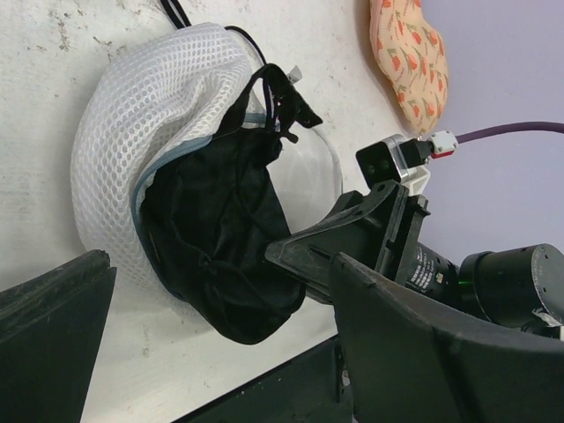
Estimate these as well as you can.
Could you work out how far sideways the hand has to go to line up with the bag at column 211, row 211?
0.008 m left

how much further forward from the fingertips to the fabric at column 172, row 84
roughly 0.102 m

For this frame, decide whether the end effector is aligned with the fabric at column 172, row 84 to within 0.01 m.
no

